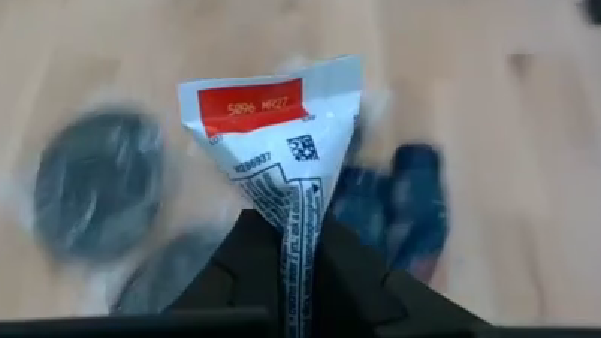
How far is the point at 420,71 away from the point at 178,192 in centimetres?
19.1

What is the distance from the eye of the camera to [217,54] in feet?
1.096

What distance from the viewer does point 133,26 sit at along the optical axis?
33.5cm

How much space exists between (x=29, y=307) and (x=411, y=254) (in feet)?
0.659

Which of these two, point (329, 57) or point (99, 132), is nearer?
point (99, 132)

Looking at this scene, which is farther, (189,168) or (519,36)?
(519,36)

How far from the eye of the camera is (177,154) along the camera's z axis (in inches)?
11.59

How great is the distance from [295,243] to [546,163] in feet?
0.954

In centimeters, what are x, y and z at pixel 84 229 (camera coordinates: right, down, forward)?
(-11.7, 3.3, 25.3)

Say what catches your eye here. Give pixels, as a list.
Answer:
- white tube (277, 139)

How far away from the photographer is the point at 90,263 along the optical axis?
0.253 m

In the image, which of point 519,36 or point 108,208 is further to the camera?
point 519,36

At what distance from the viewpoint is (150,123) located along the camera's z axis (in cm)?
29.7

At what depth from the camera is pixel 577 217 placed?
315mm

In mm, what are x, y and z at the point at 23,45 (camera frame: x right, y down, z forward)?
(-194, -86, 314)

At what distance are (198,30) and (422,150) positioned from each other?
0.178m

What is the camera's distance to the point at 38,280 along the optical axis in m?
0.249

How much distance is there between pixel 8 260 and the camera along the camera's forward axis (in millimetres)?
251
